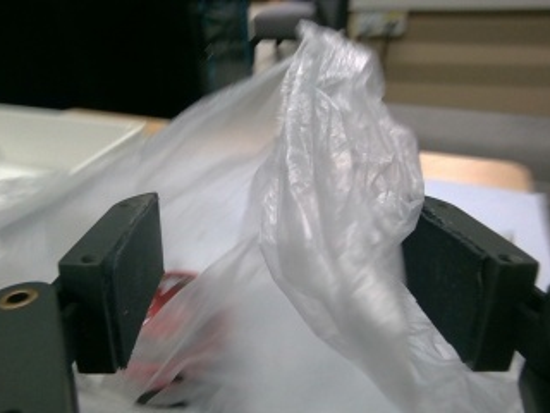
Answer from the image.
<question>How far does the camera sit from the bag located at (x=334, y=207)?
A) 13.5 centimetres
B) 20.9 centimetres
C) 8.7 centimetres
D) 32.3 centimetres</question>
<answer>C) 8.7 centimetres</answer>
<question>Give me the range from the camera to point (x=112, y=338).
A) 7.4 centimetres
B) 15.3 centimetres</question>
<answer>A) 7.4 centimetres</answer>
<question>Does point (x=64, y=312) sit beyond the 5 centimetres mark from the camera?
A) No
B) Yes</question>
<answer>B) Yes</answer>
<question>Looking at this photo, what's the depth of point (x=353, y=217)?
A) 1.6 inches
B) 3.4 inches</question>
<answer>B) 3.4 inches</answer>
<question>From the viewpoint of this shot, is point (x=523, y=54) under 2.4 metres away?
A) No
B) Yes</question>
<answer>B) Yes</answer>
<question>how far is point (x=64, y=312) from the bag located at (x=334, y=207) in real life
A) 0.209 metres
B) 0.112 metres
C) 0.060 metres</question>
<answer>C) 0.060 metres</answer>
